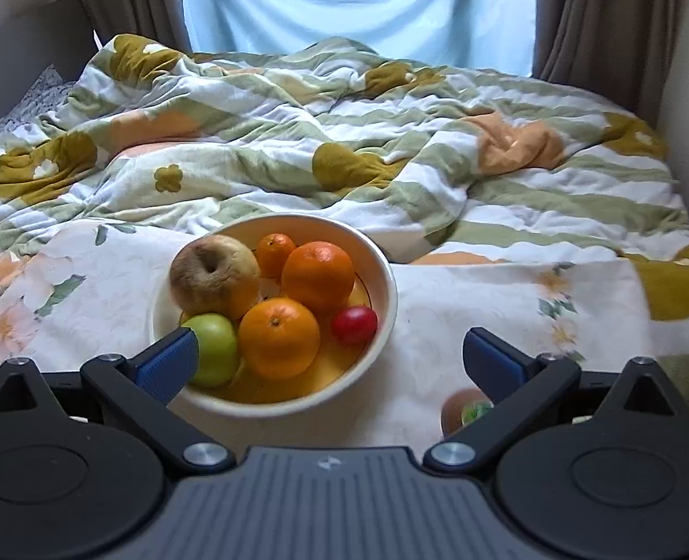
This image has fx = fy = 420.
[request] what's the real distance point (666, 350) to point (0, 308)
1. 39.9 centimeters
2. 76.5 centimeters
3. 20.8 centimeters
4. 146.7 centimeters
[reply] 2
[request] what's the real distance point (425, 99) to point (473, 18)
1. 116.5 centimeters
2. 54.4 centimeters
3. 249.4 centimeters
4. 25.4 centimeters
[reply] 2
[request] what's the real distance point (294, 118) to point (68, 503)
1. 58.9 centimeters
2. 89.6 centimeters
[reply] 2
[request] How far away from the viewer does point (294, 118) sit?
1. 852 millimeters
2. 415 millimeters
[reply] 1
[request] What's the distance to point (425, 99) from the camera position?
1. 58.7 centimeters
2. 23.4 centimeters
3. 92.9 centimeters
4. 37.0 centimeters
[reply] 3
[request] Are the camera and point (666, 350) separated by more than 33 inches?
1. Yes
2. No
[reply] 2
